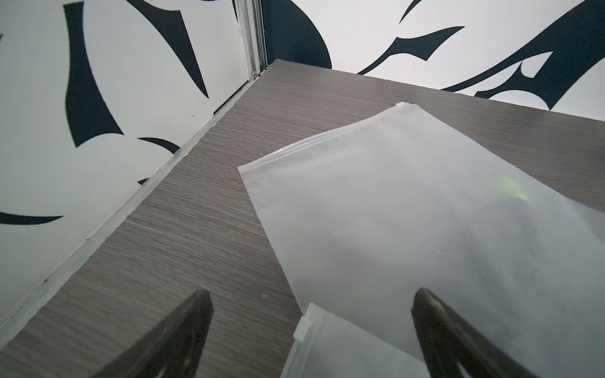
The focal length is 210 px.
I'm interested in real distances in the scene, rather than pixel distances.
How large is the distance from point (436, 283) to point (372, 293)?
0.162ft

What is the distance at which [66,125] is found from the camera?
7.53 inches

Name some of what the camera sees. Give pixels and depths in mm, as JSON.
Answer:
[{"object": "grey wood-grain table", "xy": [196, 212], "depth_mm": 190}, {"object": "frosted zip-top bag", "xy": [409, 228], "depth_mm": 184}, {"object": "metal post", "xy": [253, 35], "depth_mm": 394}, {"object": "black-and-white patterned wall", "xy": [98, 98], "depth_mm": 209}]

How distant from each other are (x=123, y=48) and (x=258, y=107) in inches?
5.87

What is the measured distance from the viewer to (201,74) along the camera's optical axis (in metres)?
0.324

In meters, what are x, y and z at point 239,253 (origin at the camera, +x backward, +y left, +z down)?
(-0.168, 0.055, 0.053)

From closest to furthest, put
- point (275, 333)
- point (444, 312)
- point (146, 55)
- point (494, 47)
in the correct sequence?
point (444, 312) < point (275, 333) < point (146, 55) < point (494, 47)

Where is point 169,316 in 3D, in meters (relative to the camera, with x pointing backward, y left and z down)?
(-0.075, 0.049, 0.045)

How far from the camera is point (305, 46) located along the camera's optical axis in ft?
1.319

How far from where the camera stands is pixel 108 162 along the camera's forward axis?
0.231 meters

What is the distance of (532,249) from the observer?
6.96 inches

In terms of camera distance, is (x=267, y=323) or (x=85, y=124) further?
(x=85, y=124)

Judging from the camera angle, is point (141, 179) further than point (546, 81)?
No

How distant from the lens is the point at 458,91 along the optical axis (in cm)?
37.6

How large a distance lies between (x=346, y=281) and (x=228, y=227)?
0.105 metres

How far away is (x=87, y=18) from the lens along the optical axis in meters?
0.189

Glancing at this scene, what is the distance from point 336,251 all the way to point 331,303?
0.035m

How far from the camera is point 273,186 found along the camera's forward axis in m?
0.210
